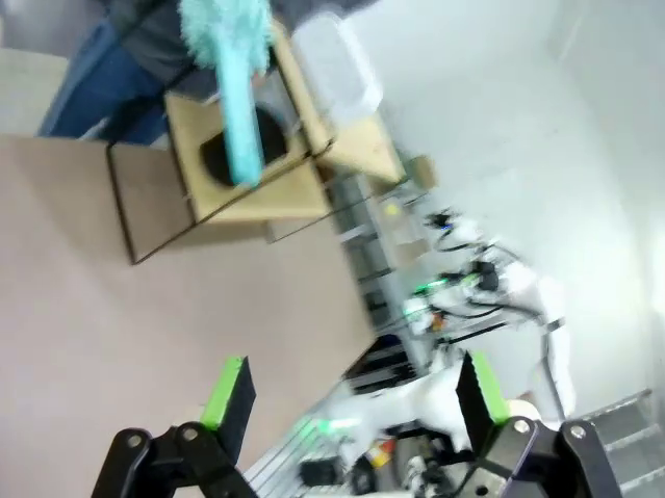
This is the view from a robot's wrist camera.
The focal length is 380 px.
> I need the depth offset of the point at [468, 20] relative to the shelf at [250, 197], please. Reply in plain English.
The front-to-back separation from the shelf at [250, 197] back to the point at [468, 20] is 74.2 inches.
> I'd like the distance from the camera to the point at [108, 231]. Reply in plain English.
The distance between the lens and the point at [108, 231] is 19.6 inches.
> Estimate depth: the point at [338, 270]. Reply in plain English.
The camera is separated from the point at [338, 270] by 45.3 inches.
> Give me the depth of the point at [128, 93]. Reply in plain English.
The depth of the point at [128, 93] is 28.0 inches.
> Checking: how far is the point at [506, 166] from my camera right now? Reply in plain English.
The z-distance from the camera to the point at [506, 166] is 124.2 inches.
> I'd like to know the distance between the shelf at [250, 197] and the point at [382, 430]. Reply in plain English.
The distance from the shelf at [250, 197] to the point at [382, 430] is 32.5 inches.
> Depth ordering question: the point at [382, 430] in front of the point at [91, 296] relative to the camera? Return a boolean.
False
